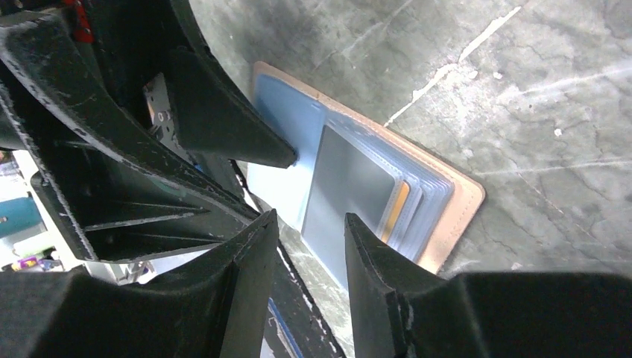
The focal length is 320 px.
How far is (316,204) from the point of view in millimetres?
194

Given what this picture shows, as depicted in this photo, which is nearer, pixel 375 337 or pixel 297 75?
pixel 375 337

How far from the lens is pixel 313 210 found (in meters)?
0.20

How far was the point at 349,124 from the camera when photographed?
17.0 centimetres

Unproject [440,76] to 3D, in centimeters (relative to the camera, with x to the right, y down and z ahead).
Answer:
(4.9, -4.2, 13.4)

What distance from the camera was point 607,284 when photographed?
0.106 feet

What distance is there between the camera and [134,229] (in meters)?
0.15

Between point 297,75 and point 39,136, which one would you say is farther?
point 297,75

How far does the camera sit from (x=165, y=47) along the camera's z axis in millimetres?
170

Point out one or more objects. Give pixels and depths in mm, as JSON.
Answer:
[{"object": "grey rectangular panel", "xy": [350, 182], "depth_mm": 168}]

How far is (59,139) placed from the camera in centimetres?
11.0

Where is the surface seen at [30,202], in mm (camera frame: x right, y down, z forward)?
(-1932, 166, 2118)

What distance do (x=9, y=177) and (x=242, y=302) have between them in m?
3.05

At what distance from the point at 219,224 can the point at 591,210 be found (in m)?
0.15

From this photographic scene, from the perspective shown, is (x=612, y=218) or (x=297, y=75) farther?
(x=297, y=75)

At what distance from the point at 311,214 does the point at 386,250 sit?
110 millimetres

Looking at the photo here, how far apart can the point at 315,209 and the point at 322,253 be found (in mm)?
29

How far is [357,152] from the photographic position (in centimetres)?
16.1
